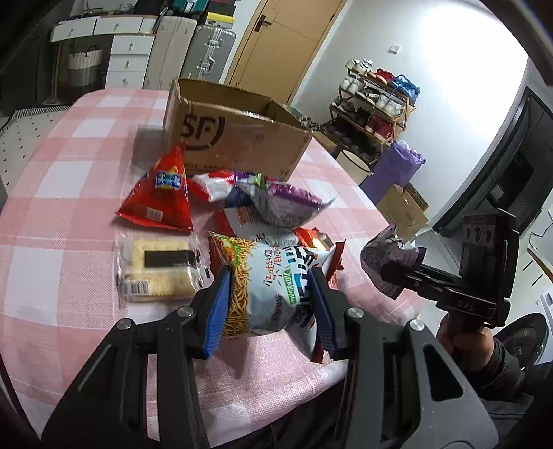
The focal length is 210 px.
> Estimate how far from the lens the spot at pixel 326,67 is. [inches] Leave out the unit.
99.2
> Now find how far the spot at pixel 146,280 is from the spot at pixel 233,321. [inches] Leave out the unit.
5.0
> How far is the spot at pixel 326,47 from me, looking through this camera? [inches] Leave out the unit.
95.4
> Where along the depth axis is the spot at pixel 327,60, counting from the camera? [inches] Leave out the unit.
97.0
